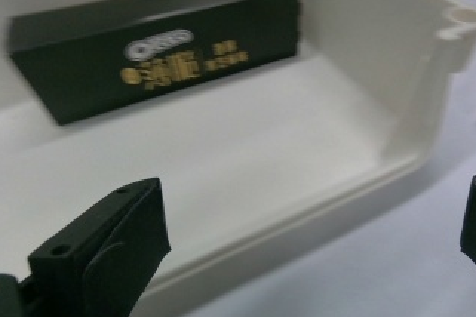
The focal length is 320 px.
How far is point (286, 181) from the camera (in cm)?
18.7
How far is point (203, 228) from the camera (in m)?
0.168
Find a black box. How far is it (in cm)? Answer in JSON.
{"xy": [106, 54], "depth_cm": 19.7}
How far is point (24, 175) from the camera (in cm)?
19.3
